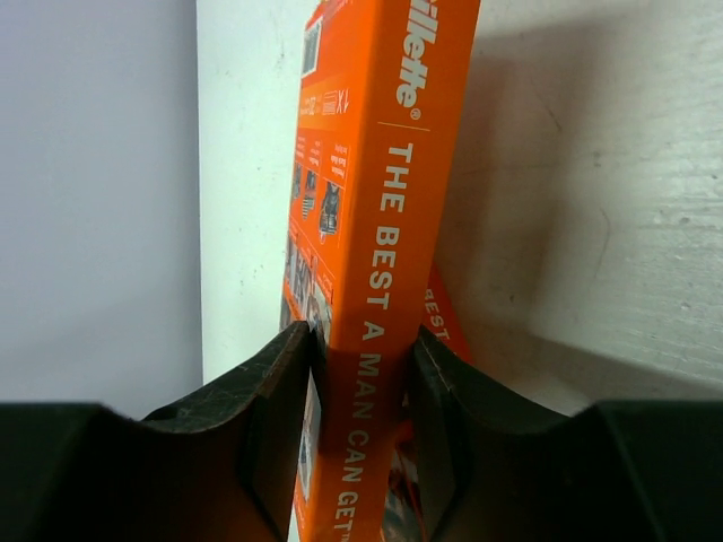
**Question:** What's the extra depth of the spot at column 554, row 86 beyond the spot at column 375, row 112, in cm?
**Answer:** The camera's distance to the spot at column 554, row 86 is greater than its distance to the spot at column 375, row 112 by 3.8 cm.

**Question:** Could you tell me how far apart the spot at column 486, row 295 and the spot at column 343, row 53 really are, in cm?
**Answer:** A string stretched from the spot at column 486, row 295 to the spot at column 343, row 53 would measure 9.7 cm.

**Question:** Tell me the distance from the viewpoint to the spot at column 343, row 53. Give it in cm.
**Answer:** The distance from the camera to the spot at column 343, row 53 is 11.6 cm.

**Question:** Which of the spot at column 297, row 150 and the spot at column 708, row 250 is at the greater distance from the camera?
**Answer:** Of the spot at column 297, row 150 and the spot at column 708, row 250, the one with the larger depth is the spot at column 297, row 150.

